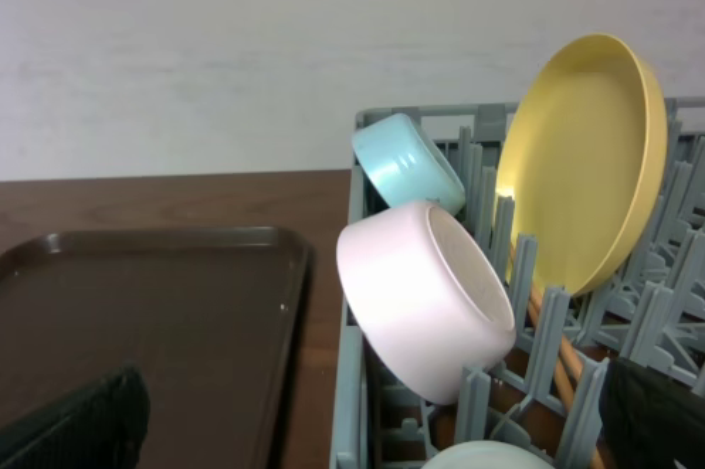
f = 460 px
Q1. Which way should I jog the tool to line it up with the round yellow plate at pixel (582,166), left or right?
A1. Should be right.

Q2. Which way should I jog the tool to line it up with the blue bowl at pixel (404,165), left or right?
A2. Should be right.

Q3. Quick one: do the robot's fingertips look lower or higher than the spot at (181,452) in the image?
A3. In the image, the robot's fingertips appear higher than the spot at (181,452).

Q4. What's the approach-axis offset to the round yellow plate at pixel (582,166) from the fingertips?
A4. 25.0cm ahead.

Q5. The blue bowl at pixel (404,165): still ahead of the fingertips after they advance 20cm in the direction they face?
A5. Yes

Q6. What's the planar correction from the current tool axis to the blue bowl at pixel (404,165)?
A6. Move the gripper 3.0cm to the right and 3.0cm down.

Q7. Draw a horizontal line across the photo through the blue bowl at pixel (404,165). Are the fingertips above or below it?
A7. The fingertips appear below the blue bowl at pixel (404,165) in the photo.

